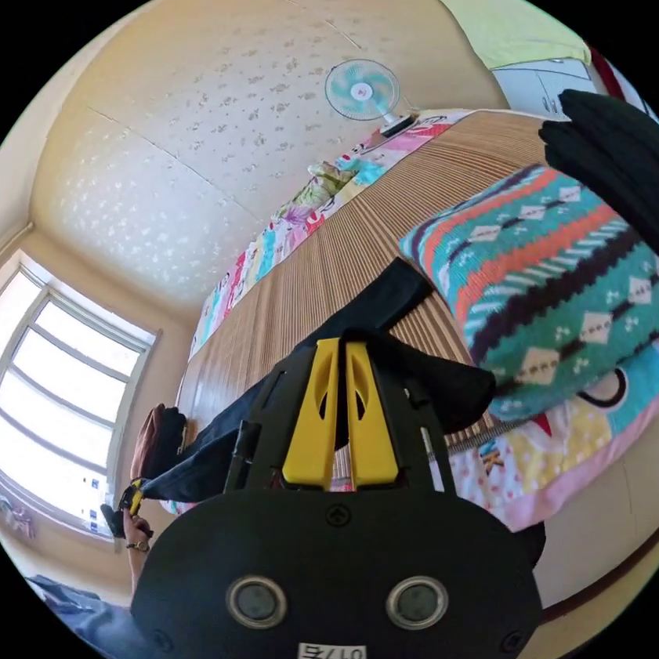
How far apart are point (225, 341) and point (351, 290) in real space, point to point? Answer: Around 70.9 cm.
nearer the camera? point (351, 290) or point (509, 289) Answer: Point (509, 289) is the nearer one.
depth from camera for point (523, 442) Answer: Looks like 15.0 cm.
Looking at this photo, what's the depth of point (508, 296)? Answer: Approximately 16.1 cm.
Tell me how far into the scene point (299, 414) sits, measured from the camera. Answer: Its depth is about 7.6 cm.
Work out how far point (225, 341) is from the camera's viewpoint. Answer: 93.9 cm, roughly.
Compute the depth of point (397, 208) in camera coordinates. Answer: Around 51.8 cm.
